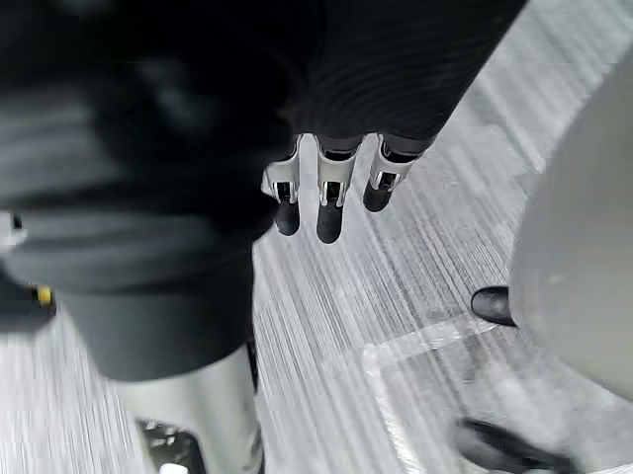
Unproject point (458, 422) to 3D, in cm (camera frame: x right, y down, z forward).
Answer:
(24.7, 28.1, 48.7)

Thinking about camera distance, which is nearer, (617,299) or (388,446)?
(617,299)

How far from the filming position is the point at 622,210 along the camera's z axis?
119 mm

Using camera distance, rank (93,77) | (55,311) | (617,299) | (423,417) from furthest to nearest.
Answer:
(55,311) > (423,417) > (617,299) > (93,77)

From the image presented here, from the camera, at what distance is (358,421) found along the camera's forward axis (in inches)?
21.38

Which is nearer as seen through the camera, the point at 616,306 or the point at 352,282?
the point at 616,306

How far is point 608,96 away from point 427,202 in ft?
1.462

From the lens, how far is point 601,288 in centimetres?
13.5

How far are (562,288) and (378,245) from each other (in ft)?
1.390

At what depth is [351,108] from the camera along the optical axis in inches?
2.90

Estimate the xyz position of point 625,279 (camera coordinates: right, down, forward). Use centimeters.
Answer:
(13.5, 1.2, 12.4)

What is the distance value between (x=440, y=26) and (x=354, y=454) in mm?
638

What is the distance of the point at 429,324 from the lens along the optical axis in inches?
20.66

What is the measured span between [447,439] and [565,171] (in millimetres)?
502

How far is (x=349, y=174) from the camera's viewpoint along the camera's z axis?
0.140 m

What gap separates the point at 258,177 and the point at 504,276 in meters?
0.551

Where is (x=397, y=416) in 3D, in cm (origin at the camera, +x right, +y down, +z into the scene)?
(15.6, 28.9, 52.1)

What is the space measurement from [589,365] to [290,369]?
0.534 metres

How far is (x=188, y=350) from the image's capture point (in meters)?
0.053

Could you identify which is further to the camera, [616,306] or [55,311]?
[55,311]

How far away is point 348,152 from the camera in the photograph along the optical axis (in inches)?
4.73

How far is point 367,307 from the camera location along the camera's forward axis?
0.567m

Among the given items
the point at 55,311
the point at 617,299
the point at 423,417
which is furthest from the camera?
the point at 55,311
